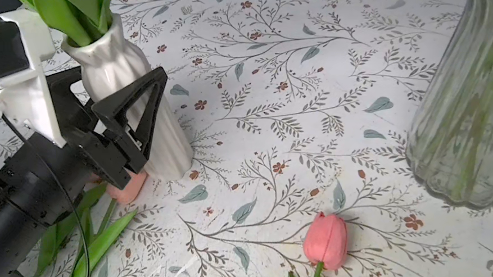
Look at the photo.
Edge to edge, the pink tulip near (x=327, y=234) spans 3.4 centimeters.
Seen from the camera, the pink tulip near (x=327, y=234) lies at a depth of 31.8 centimeters.
